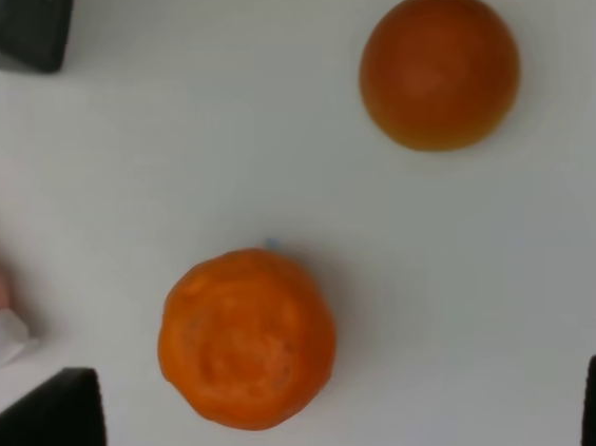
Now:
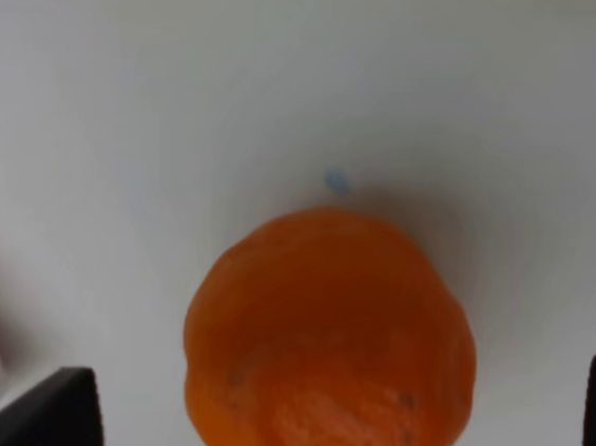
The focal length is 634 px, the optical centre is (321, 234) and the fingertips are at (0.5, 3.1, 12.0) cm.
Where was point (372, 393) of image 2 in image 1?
[269, 341]
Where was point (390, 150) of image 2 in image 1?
[304, 226]
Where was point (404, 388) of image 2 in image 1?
[288, 340]
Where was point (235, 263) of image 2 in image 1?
[202, 267]
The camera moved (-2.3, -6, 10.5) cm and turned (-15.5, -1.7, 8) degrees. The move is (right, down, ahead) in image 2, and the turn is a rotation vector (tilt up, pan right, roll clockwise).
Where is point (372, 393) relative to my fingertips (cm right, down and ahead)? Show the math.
Match in image 1: (269, 341)
Lens distortion: small
Corrected for the turn = (269, 341) rotated by (15.5, 1.7, -8) degrees = (292, 174)
Parallax in y = 174 - 393 = -219 px
Pixels from centre = 174 - 234 = -60 px
Depth = (focal length * move down - pixels from centre * move ahead) / parallax = (634 * (-6) - (-60) * 10.5) / (-219) = (-3804 - (-630)) / (-219) = -3174 / (-219) = 14.5 cm
Right of the camera = (x - centre x) * depth / focal length = (372 - 321) * 14.5 / 634 = 1.2 cm
Down from the camera = (y - centre y) * depth / focal length = (393 - 234) * 14.5 / 634 = 3.6 cm
From the fingertips = (right, down, depth) - fingertips = (1.2, 3.6, 14.5) - (0.5, 3.1, 12.0) = (0.7, 0.5, 2.5) cm
If I closed now, would that point be between the fingertips? no
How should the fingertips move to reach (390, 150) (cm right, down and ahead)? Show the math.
Match in image 1: (304, 226)
Lens distortion: small
Corrected for the turn = (304, 226) rotated by (15.5, 1.7, -8) degrees = (309, 51)
Parallax in y = 51 - 150 = -99 px
Pixels from centre = 51 - 234 = -183 px
Depth = (focal length * move down - pixels from centre * move ahead) / parallax = (634 * (-6) - (-183) * 10.5) / (-99) = (-3804 - (-1921.5)) / (-99) = -1882.5 / (-99) = 19.0 cm
Right of the camera = (x - centre x) * depth / focal length = (390 - 321) * 19.0 / 634 = 2.1 cm
Down from the camera = (y - centre y) * depth / focal length = (150 - 234) * 19.0 / 634 = -2.5 cm
From the fingertips = (right, down, depth) - fingertips = (2.1, -2.5, 19.0) - (0.5, 3.1, 12.0) = (1.6, -5.6, 7.0) cm
If I closed now, would that point be between the fingertips? no
